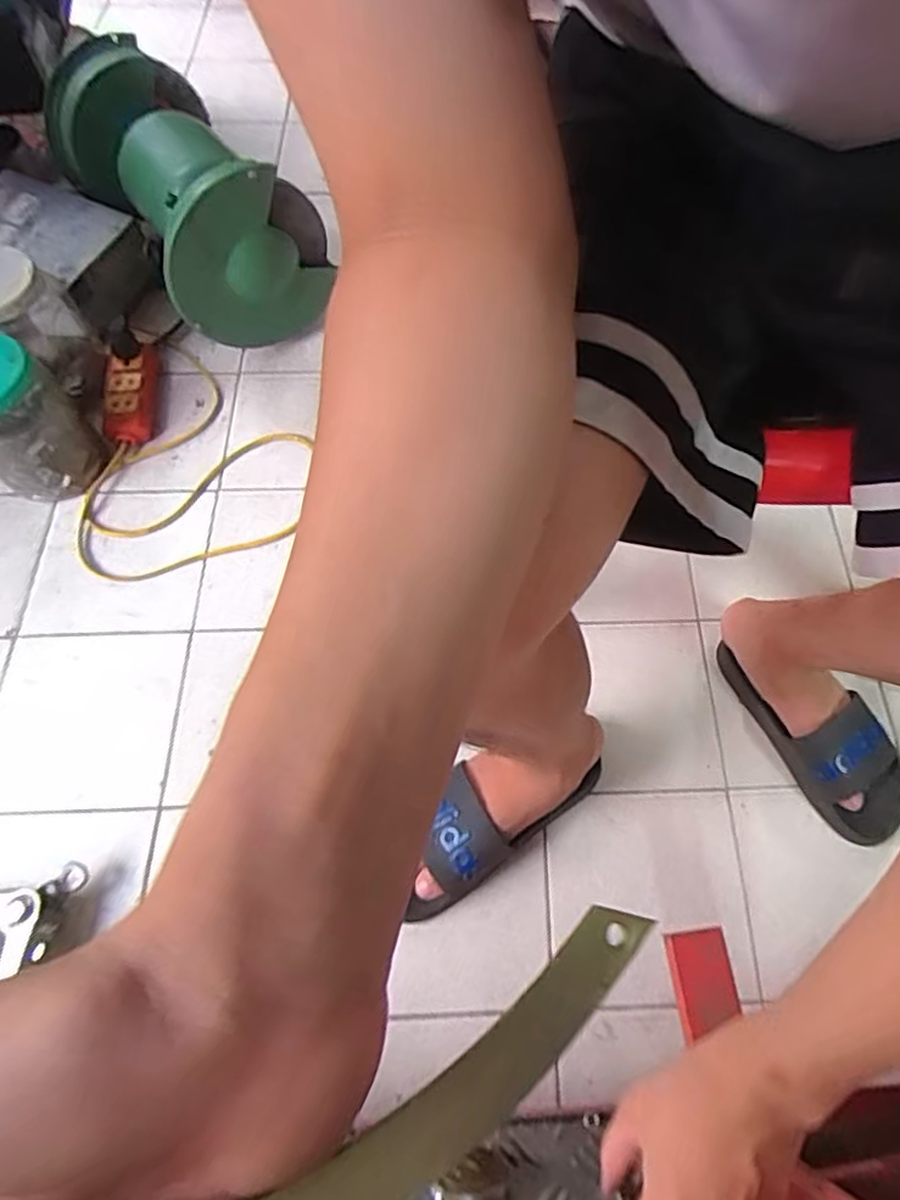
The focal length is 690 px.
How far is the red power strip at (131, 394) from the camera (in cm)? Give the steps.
Opposite edges: (134, 341), (128, 448)
Real size: about 14.3 cm
Size in pixels = sqrt((134 - 128)^2 + (448 - 341)^2) = 107 px
Depth = focal length * real size / size in pixels = 690 * 14.3 / 107 = 92.2 cm
